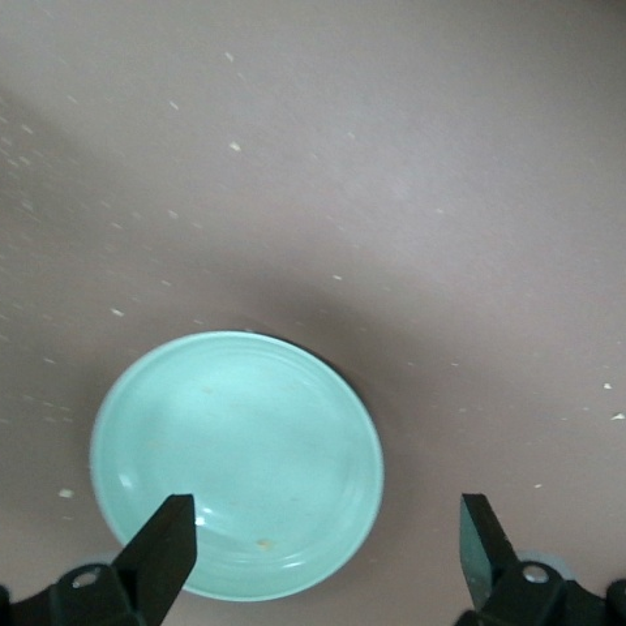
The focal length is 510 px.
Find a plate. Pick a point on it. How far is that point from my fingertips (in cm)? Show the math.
Where the fingertips would meet: pixel (328, 509), depth ≈ 16.4 cm
Plate: pixel (235, 420), depth ≈ 36.1 cm
Forward = object depth - fingertip depth = 36.1 - 16.4 = 19.7 cm
Right of the fingertips ≈ -7.9 cm
Down from the fingertips ≈ 1.1 cm
Distance = √(forward² + right² + down²) = √(19.7² + (-7.9)² + 1.1²) = 21.3 cm
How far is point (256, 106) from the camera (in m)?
0.329
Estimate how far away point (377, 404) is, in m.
0.363
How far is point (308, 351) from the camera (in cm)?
35.6
